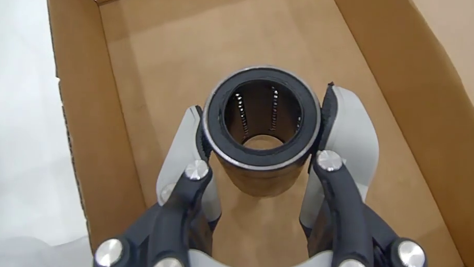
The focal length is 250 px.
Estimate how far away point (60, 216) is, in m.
0.171
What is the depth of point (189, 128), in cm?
10.8
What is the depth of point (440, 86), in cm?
15.1
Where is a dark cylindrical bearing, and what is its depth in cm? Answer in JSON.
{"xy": [255, 102], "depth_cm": 13.1}
